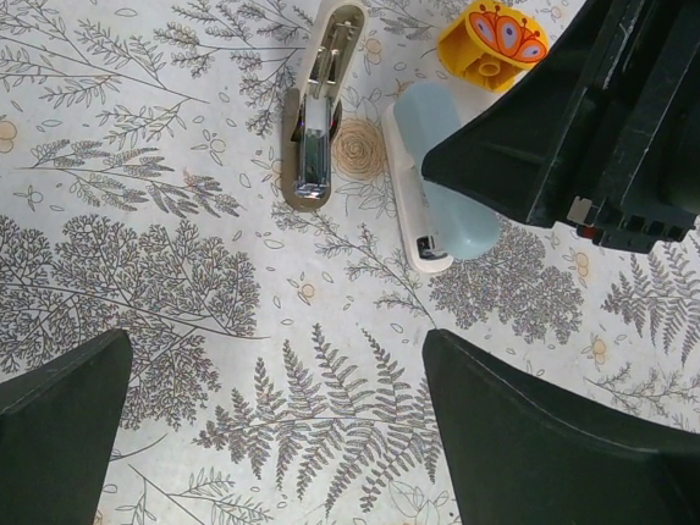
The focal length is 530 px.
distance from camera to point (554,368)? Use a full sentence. Point (554,368) has a depth from the camera of 35.6 cm.
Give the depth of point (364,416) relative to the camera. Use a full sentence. The depth at point (364,416) is 29.6 cm.
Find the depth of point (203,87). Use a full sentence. Relative to the camera, point (203,87) sits at a depth of 28.7 cm.
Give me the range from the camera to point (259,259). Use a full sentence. Point (259,259) sits 28.5 cm from the camera.
